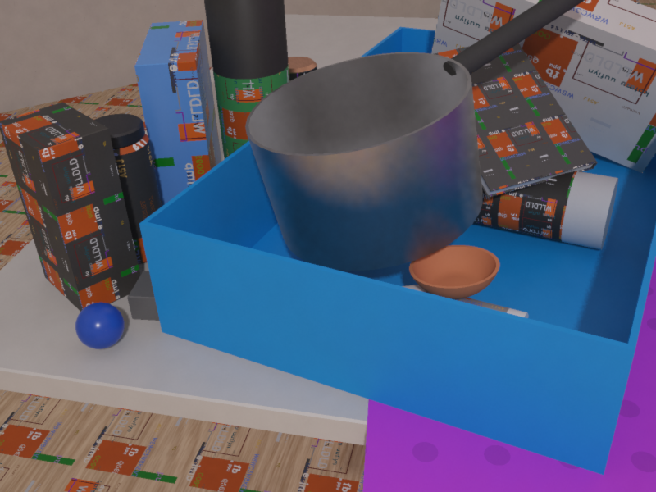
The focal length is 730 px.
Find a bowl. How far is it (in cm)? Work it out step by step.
Pixel: (455, 271)
Opposite edges: (410, 272), (496, 272)
Apparent size = 496 - 410 = 86 px
Physical size ≈ 7.4 cm
Depth = focal length · physical size / apparent size = 730 · 7.4 / 86 = 62.8 cm
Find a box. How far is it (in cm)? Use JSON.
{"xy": [73, 202], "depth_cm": 65.9}
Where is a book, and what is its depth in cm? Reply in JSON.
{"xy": [521, 126], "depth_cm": 77.1}
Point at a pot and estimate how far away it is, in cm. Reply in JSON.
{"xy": [390, 179], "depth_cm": 57.2}
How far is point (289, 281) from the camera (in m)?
0.577
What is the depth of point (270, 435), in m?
1.389
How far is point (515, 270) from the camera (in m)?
0.746
